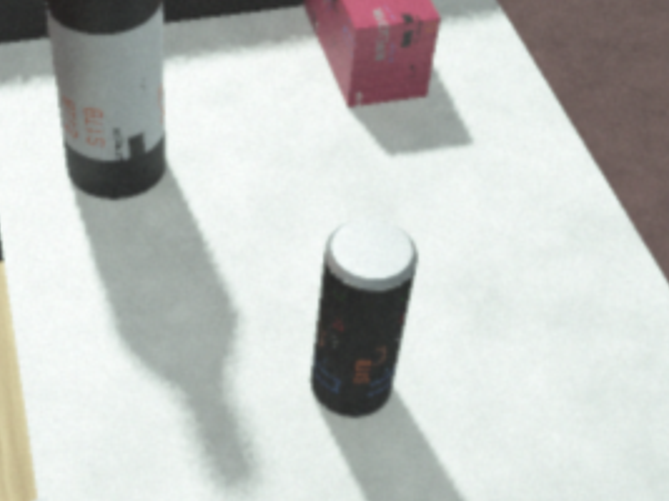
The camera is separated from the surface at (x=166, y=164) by 90.2 cm.
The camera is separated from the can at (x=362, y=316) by 68.7 cm.
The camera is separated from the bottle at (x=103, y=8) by 75.2 cm.
